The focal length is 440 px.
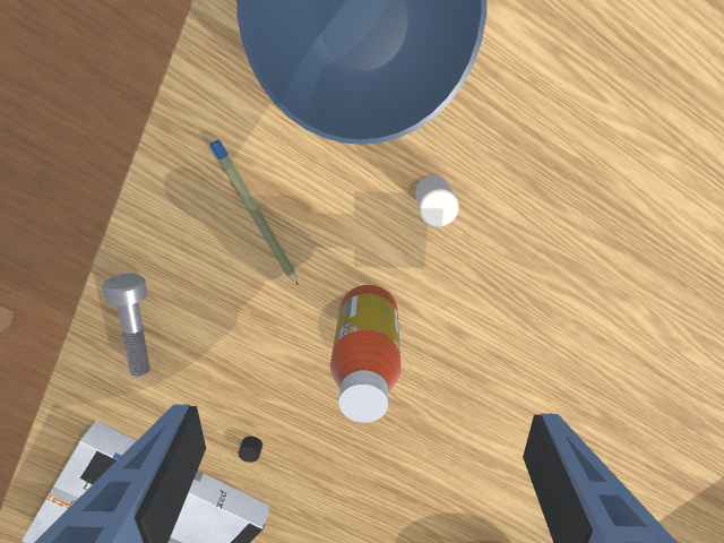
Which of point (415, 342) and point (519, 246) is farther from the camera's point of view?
point (415, 342)

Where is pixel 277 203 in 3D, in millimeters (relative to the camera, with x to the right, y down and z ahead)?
(-63, -51, 329)

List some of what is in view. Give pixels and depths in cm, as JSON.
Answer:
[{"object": "bolt", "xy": [128, 303], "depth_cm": 34.0}, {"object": "bowl", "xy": [361, 61], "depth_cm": 28.2}, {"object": "box", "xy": [200, 513], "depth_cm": 44.6}, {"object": "pencil", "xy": [252, 208], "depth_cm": 32.4}, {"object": "cylinder", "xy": [436, 201], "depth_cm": 28.3}, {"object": "cap", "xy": [250, 449], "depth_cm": 42.3}]

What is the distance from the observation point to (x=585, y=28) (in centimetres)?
27.2

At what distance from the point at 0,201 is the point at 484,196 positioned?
4.484 feet

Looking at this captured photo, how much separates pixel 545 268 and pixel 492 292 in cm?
4.4

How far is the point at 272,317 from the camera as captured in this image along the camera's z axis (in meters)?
0.373

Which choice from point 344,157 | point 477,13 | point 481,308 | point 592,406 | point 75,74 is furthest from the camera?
point 75,74

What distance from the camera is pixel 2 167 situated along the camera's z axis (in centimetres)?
113.7

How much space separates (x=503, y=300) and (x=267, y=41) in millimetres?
253

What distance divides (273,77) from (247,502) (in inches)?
16.41

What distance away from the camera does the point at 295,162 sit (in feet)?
1.035

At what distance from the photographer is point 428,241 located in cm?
33.8

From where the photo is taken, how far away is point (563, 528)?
97 millimetres

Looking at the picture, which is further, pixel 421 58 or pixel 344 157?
pixel 344 157

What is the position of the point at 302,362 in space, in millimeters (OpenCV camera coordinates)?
(-53, 81, 392)

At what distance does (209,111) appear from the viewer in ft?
0.994

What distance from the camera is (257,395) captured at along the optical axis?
16.18 inches
